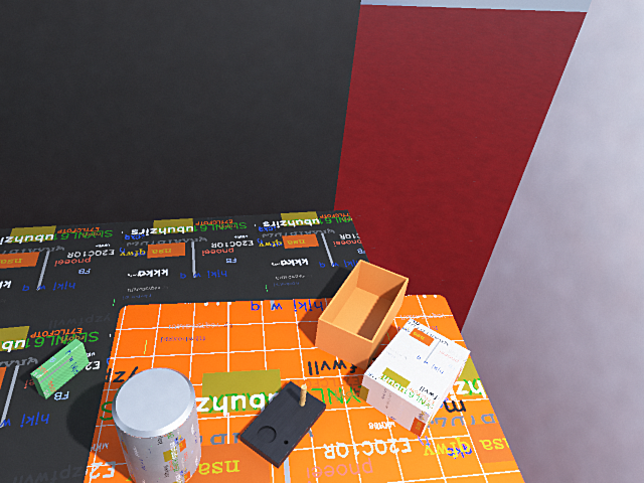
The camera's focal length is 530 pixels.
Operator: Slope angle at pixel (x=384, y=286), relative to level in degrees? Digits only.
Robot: 90
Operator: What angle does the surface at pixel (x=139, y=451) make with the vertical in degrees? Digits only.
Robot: 0
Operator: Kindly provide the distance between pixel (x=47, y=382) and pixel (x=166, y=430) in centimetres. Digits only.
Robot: 20.8
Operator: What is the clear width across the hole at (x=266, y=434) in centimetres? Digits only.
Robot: 2.1
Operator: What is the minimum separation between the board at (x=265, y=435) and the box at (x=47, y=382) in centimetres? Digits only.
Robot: 21.2
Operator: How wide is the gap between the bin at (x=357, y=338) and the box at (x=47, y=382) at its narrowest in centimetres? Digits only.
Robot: 27.6
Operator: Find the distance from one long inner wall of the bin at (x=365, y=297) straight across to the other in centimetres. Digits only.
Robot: 6.9
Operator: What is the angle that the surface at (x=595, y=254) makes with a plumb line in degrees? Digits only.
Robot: 0
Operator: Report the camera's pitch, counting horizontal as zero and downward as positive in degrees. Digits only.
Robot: 40
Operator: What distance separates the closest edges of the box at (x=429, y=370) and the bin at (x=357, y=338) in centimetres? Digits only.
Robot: 1.4
